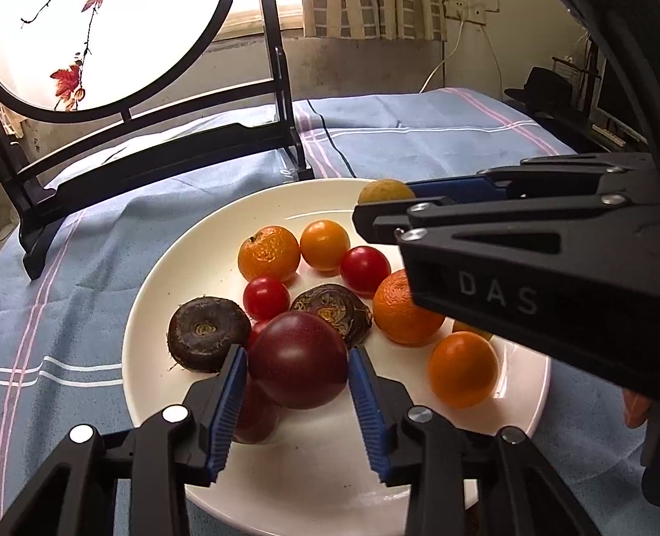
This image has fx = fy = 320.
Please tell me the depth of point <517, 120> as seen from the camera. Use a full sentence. Point <517, 120> appears at a camera distance of 449 millimeters.
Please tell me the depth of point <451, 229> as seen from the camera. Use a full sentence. Point <451, 229> appears at a camera distance of 75 millimeters.
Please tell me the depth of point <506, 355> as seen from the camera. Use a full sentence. Point <506, 355> appears at a camera distance of 165 millimeters.
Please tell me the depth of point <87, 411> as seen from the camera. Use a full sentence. Point <87, 411> appears at a camera distance of 151 millimeters.
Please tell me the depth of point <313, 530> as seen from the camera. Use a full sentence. Point <313, 530> appears at a camera distance of 96 millimeters.
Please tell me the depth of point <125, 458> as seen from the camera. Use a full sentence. Point <125, 458> appears at a camera distance of 58 millimeters.
